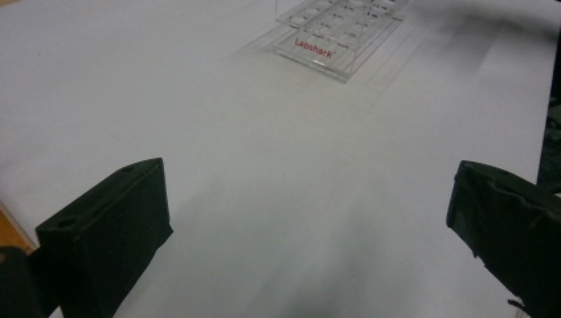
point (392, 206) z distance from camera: 175 mm
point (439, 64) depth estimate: 283 mm
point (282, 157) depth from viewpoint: 195 mm
